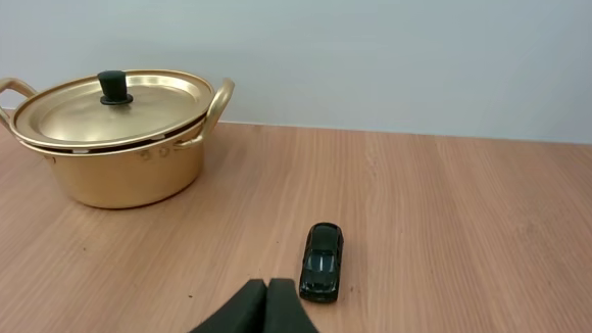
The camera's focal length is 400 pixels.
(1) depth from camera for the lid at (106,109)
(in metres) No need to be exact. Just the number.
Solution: 0.35
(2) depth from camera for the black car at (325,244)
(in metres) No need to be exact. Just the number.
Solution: 0.29
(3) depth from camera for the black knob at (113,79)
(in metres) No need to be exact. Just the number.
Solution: 0.35
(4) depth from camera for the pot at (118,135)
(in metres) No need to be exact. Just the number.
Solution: 0.31
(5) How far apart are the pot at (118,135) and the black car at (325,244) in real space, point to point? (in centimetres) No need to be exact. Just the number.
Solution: 18
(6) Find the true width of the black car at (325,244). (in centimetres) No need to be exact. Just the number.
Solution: 3
